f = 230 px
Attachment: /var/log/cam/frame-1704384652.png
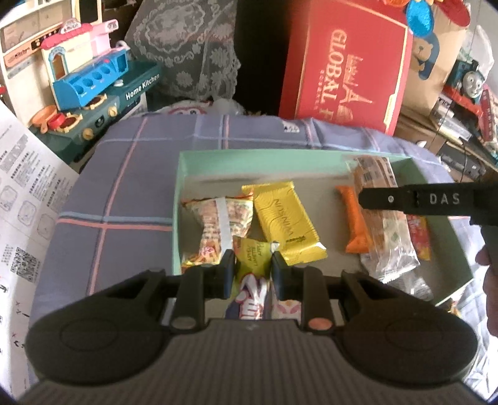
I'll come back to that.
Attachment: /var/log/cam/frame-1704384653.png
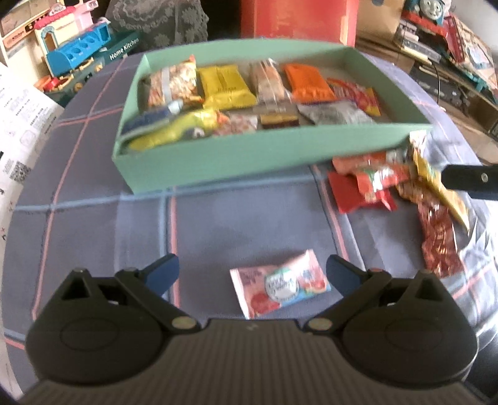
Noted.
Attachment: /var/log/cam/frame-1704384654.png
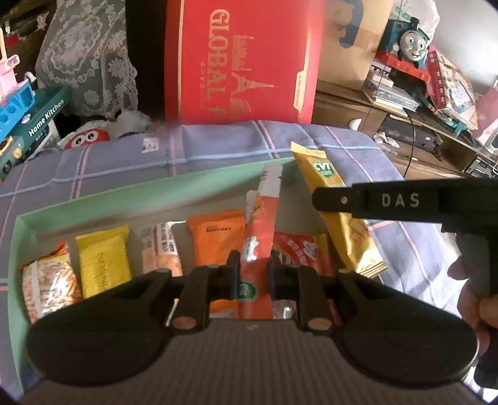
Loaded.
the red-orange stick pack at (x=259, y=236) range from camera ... 13.9cm
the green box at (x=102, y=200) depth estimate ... 21.5cm
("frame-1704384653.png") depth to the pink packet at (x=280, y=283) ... 17.2cm
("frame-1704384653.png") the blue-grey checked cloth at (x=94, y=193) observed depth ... 22.1cm
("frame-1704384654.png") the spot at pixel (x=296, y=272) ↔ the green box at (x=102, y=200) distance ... 22.0cm
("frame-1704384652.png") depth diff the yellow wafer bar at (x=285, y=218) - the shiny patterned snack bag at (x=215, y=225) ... 4.9cm
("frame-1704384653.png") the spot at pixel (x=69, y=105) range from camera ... 31.7cm
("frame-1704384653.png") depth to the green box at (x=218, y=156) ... 20.7cm
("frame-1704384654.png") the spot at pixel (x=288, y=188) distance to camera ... 32.2cm
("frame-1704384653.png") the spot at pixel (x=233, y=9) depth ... 63.1cm
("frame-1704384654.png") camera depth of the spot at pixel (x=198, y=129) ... 37.8cm
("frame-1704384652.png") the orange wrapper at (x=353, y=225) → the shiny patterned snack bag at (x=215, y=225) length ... 17.7cm
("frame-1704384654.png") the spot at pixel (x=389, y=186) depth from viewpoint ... 9.3cm
